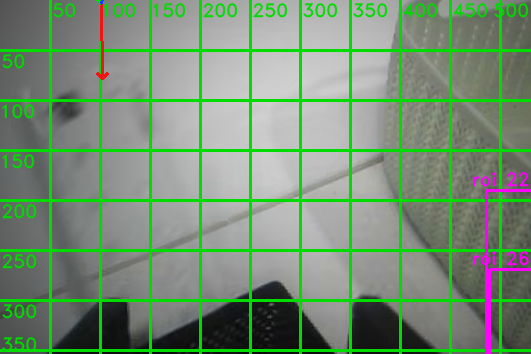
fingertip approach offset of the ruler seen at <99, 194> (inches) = 7.4
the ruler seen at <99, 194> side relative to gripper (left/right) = left
